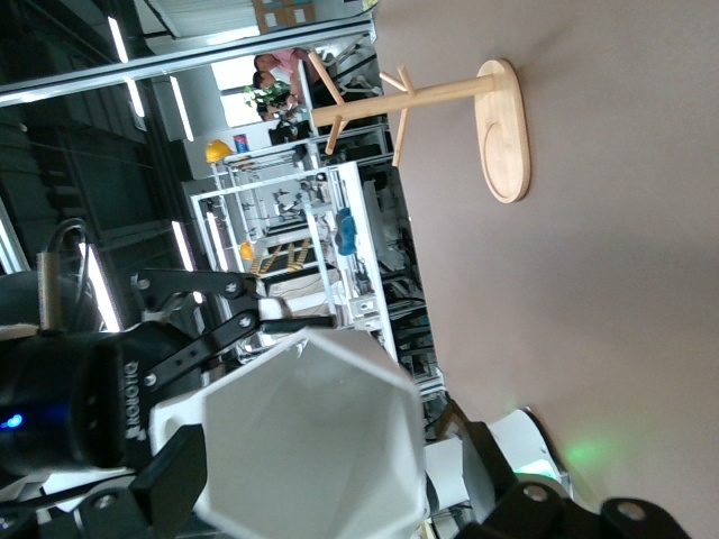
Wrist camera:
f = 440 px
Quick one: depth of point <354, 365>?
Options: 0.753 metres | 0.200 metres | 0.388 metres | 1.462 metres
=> 0.200 metres
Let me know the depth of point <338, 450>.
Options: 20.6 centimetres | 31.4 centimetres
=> 20.6 centimetres
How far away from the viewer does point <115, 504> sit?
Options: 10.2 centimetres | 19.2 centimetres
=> 10.2 centimetres
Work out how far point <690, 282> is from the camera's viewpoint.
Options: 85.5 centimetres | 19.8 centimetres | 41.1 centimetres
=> 41.1 centimetres
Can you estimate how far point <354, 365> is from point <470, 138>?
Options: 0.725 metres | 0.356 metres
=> 0.725 metres
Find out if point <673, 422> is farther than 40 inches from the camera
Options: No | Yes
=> No
